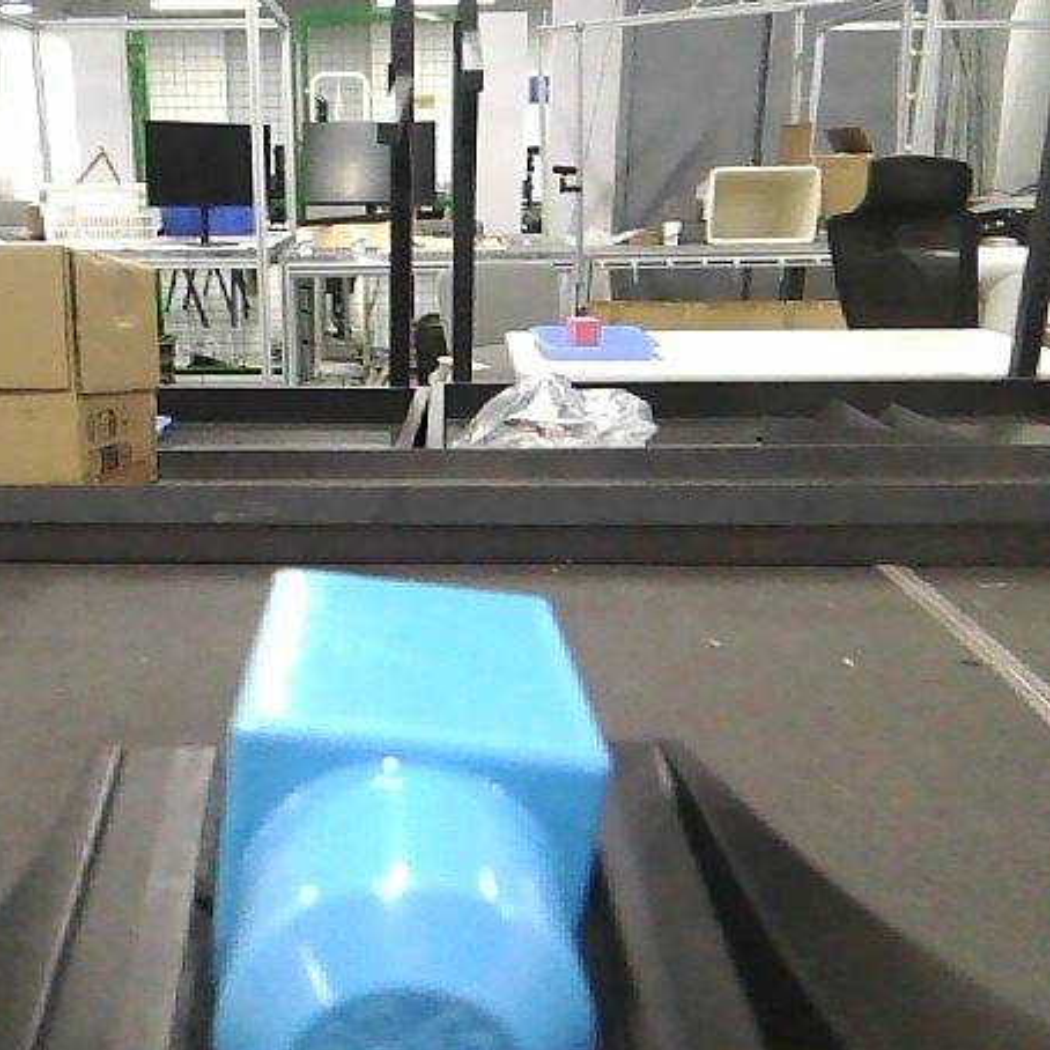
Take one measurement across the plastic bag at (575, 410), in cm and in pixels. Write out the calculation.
Real size ≈ 25.7 cm
Edge pixels: (482, 410), (651, 410)
Apparent size = 651 - 482 = 169 px
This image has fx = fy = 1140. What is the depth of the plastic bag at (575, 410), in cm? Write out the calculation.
Distance from the camera = focal length * real size / apparent size = 1140 * 25.7 / 169 = 173.4 cm
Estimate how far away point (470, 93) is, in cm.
180.0
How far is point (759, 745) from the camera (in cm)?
72.4
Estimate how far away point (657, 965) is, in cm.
8.4
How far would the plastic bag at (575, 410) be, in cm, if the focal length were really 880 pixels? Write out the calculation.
Distance from the camera = focal length * real size / apparent size = 880 * 25.7 / 169 = 133.8 cm
